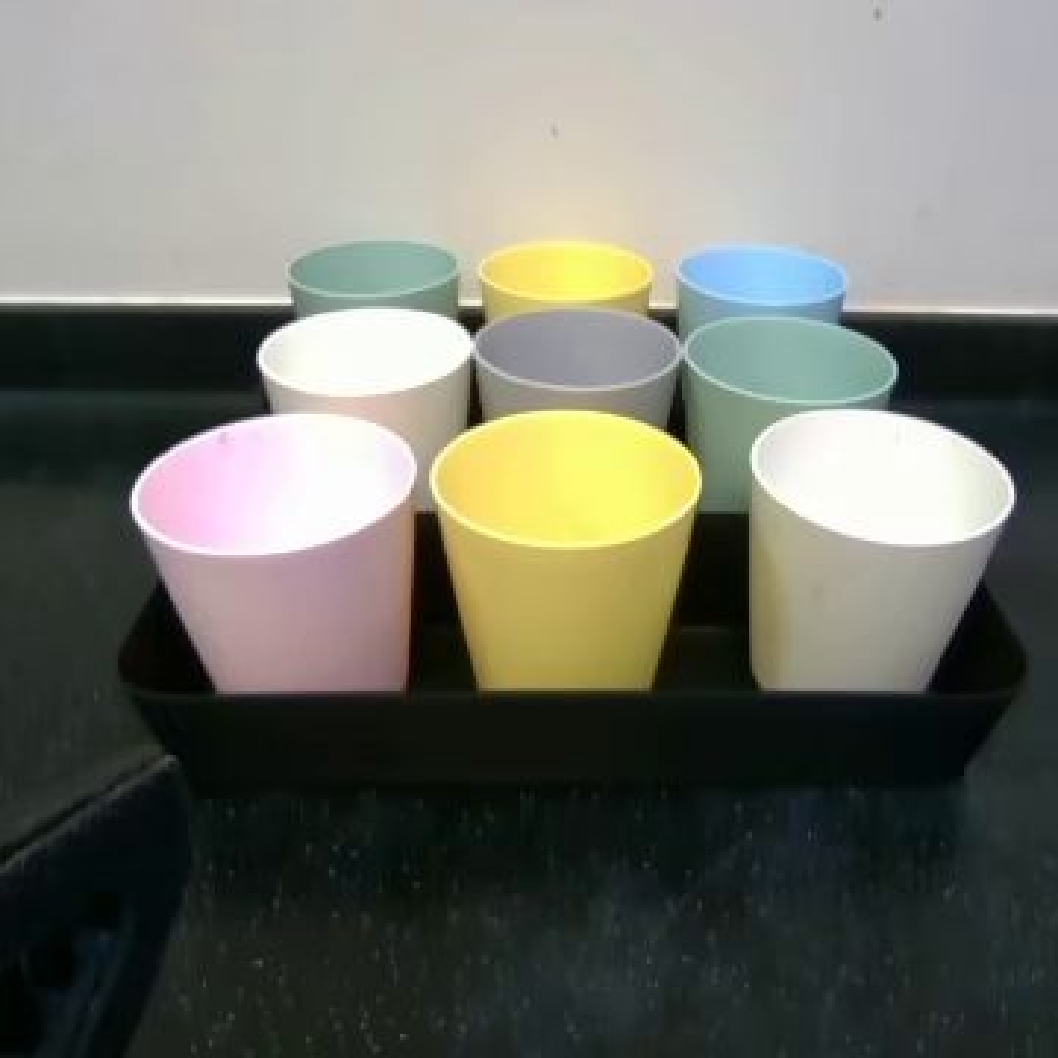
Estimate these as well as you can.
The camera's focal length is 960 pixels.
| measured depth of the yellow cup at pixel (568, 486) (metres) | 0.29 |
| the yellow cup at pixel (568, 486) - width (metres) | 0.06 |
| required jaw opening for the pink cup at pixel (274, 501) (metres) | 0.07 |
| the white cup at pixel (883, 504)_width (metres) | 0.06 |
| measured distance the pink cup at pixel (274, 501) to the white cup at pixel (883, 504) (metres) | 0.18 |
